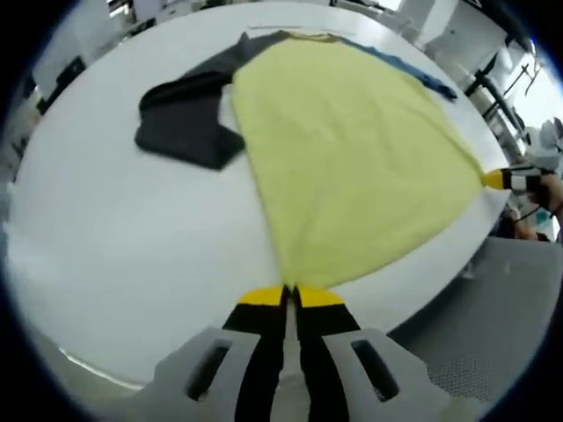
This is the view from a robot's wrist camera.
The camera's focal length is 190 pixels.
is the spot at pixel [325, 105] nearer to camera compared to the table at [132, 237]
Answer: no
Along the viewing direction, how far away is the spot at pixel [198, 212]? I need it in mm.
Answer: roughly 133mm
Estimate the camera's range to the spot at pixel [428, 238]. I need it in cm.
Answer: roughly 14.4cm
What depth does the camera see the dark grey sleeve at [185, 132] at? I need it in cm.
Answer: roughly 15.1cm
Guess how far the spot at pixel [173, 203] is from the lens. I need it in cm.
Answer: roughly 13.3cm
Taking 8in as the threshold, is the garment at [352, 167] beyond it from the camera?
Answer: no
